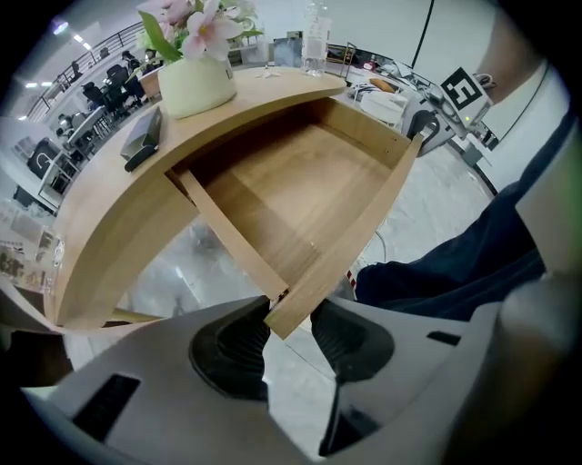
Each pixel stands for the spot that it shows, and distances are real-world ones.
**Question:** Please give distance of the spot at <211, 301> from the spot at <209, 241>. Answer in a sentence.
**Answer:** I get 25.7 cm.

**Question:** Find the depth of the spot at <209, 241>. Tell me briefly.
**Answer:** 56.0 cm from the camera.

**Question:** Let me know the depth of the spot at <385, 242>. Answer in a sentence.
**Answer:** Its depth is about 56.2 cm.

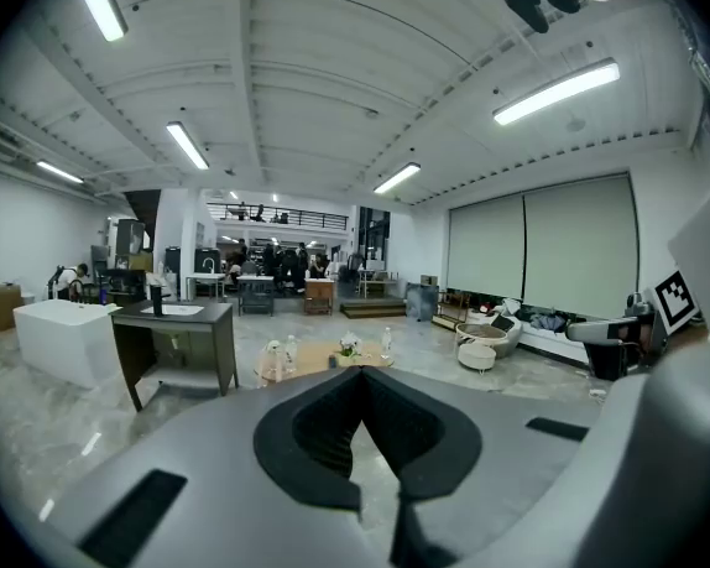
**Question:** Please give distance of the table at <322, 359> from the spot at <516, 187>. Answer in a sentence.
**Answer:** I get 378.4 cm.

**Question:** Find the depth of the spot at <486, 286>. Tell me briefly.
**Answer:** 318.8 cm from the camera.

**Question:** Let me know the depth of the table at <322, 359>. Answer in a sentence.
**Answer:** Its depth is about 126.6 cm.

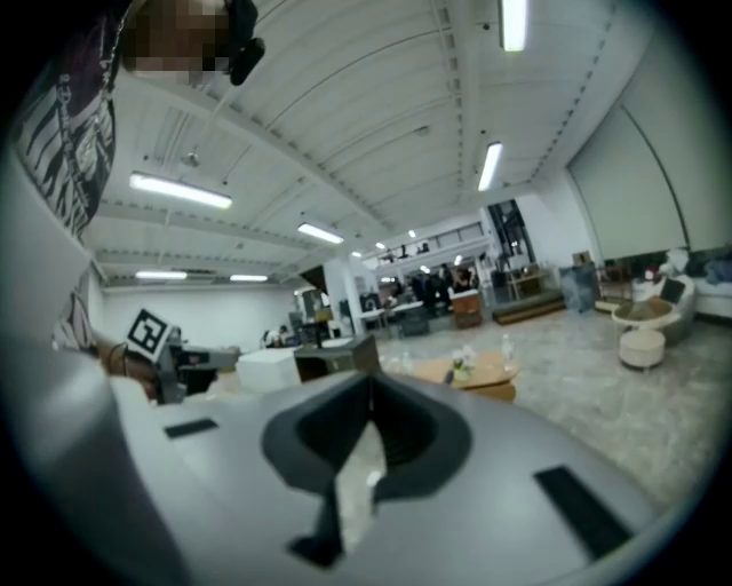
**Question:** Please give distance of the table at <490, 371> from the spot at <493, 358>. Answer in a sentence.
**Answer:** I get 19.7 cm.

**Question:** Find the depth of the table at <490, 371>. Tell me briefly.
**Answer:** 94.0 cm from the camera.

**Question:** Let me know the depth of the spot at <335, 317>. Answer in a sentence.
**Answer:** Its depth is about 538.3 cm.

